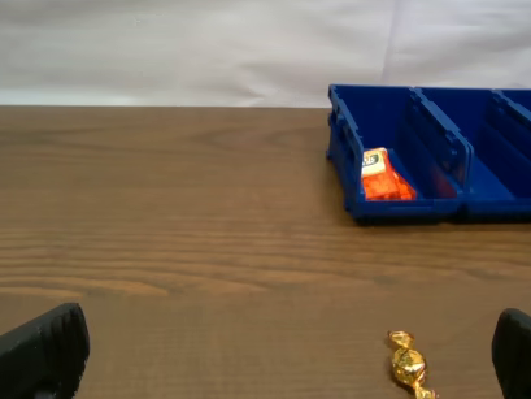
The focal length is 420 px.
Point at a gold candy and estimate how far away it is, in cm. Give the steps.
Location: (408, 359)
Opposite edges: (395, 377), (426, 366)
Size in the image = √((426 − 395)² + (377 − 366)²) = 33 px
Physical size ≈ 2.0 cm
Depth = focal length × physical size / size in the image = 420 × 2.0 / 33 = 25.5 cm
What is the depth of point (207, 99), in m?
0.580
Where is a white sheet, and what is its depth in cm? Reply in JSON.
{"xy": [21, 22], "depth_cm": 51.6}
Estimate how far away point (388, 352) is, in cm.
27.8
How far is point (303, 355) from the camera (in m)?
0.272
